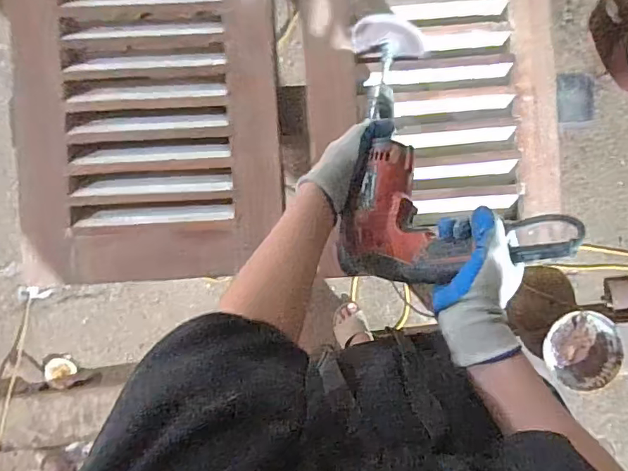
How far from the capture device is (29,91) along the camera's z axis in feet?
2.33

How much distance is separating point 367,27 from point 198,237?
1.120 feet

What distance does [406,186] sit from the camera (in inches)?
20.97

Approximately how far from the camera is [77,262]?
27.74 inches

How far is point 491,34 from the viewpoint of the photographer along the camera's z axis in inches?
24.51

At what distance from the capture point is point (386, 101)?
591mm

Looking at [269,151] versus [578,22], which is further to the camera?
[578,22]

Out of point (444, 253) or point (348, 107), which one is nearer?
point (444, 253)

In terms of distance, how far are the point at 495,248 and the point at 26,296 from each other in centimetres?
152.8

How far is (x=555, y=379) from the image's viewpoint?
1233 mm

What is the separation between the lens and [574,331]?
1238 mm

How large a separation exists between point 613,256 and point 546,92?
91.9cm

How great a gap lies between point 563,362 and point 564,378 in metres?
0.04

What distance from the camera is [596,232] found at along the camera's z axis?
130.0 cm

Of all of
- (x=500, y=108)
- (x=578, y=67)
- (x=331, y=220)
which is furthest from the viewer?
(x=578, y=67)

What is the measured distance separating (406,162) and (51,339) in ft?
4.53

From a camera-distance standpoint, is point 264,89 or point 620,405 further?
point 620,405

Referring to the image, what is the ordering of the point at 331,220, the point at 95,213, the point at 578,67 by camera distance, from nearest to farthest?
the point at 331,220 → the point at 95,213 → the point at 578,67

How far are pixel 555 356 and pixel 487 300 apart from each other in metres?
1.05

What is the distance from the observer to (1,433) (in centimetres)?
155.9

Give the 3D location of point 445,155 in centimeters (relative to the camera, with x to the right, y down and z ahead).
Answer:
(17.8, -10.7, 64.0)

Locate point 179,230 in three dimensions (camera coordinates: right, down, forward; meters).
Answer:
(-0.165, -0.005, 0.670)

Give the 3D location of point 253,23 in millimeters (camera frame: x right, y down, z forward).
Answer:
(-73, -278, 679)
